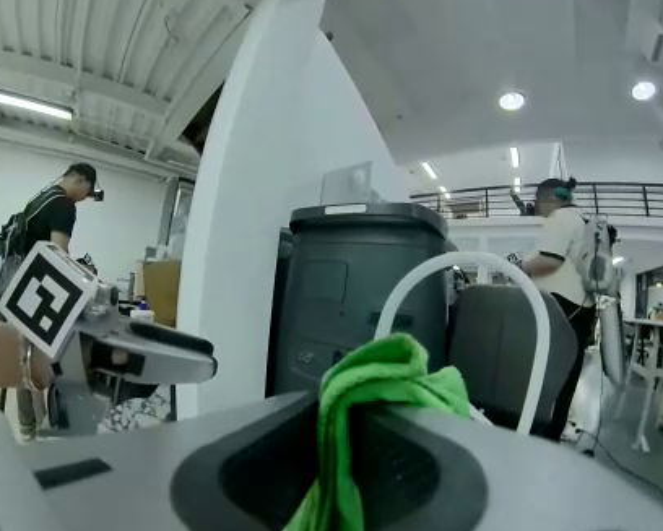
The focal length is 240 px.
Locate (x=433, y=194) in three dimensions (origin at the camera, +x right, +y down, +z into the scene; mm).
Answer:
(2442, -1752, 5570)

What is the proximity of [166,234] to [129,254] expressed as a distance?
156.9 cm

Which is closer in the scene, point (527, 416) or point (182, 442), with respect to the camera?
point (182, 442)

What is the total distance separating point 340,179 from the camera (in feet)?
7.133

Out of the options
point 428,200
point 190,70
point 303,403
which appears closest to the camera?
point 303,403

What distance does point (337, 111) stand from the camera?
235.8cm

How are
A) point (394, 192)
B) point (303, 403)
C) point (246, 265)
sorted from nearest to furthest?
point (303, 403), point (246, 265), point (394, 192)

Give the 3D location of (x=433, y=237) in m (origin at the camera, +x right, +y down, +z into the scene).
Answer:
(0.288, -0.080, 0.664)

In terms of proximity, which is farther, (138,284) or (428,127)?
(428,127)

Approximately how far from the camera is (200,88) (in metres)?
1.775

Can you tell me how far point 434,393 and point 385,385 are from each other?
0.022m

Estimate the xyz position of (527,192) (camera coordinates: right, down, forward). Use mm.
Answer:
(4181, -1620, 4323)

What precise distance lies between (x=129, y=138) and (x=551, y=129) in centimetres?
754.2

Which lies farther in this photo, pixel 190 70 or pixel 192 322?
pixel 190 70

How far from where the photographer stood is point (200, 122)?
2.353m

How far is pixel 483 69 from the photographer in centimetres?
319.0

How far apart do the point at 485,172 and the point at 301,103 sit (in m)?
5.780

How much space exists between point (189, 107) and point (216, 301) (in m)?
2.414

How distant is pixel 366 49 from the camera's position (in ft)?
11.367

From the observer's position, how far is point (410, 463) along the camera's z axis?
0.194ft

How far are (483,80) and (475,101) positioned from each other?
0.510 metres

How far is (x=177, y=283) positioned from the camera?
1553mm

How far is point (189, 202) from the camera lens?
224.8cm
